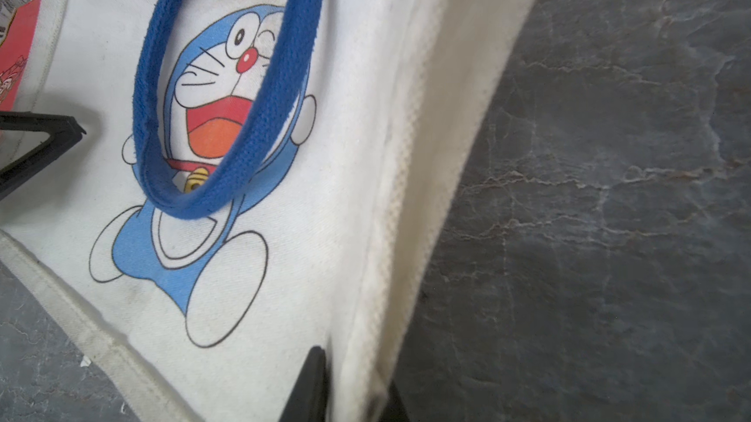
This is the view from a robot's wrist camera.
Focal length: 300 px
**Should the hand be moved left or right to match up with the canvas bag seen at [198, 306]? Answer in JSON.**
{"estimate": "left"}

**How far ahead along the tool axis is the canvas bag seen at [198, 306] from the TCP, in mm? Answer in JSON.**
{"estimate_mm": 49}

